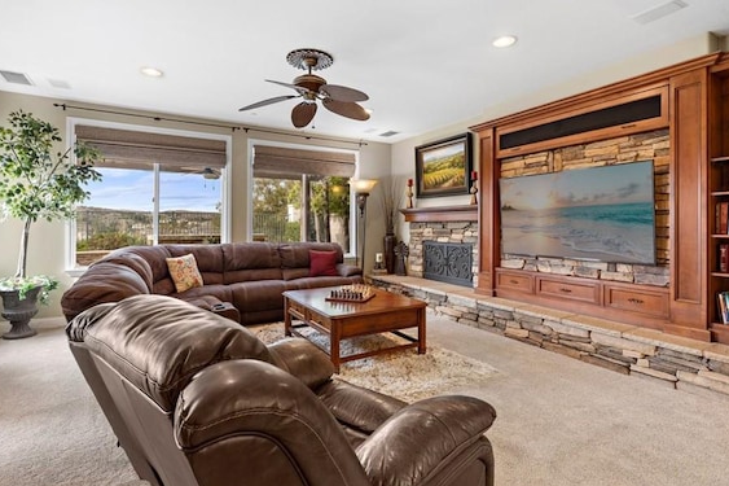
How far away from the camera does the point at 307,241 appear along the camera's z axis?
242 inches

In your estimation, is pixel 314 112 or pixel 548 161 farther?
pixel 548 161

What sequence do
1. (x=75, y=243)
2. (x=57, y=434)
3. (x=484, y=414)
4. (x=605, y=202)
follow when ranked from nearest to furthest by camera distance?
(x=484, y=414)
(x=57, y=434)
(x=605, y=202)
(x=75, y=243)

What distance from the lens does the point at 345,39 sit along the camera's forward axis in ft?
9.85

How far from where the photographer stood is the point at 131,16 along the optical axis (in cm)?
267

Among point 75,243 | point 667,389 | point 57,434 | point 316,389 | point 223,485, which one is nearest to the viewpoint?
point 223,485

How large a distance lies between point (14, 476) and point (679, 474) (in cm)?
308

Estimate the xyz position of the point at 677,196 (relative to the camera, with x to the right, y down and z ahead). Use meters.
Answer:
(2.46, -0.37, 3.06)

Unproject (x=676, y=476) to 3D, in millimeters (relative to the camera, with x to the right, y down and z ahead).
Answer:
(1445, 1077, 1834)

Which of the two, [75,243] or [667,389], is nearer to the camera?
[667,389]

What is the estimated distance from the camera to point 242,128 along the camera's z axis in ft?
18.0

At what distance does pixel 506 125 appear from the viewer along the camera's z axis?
4450 mm

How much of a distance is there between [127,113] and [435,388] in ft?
15.6

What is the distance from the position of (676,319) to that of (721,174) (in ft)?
3.81

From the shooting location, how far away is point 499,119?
4.47 metres

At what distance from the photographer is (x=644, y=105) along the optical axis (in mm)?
3308

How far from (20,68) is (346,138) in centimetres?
400

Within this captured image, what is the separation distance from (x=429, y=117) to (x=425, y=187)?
116cm

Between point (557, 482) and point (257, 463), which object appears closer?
point (257, 463)

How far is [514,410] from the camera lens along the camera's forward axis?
2467 millimetres

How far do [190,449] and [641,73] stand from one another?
4.14 meters

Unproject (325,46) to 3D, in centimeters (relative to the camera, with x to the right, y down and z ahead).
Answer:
(-31, -159, 311)

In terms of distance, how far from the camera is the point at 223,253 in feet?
16.4
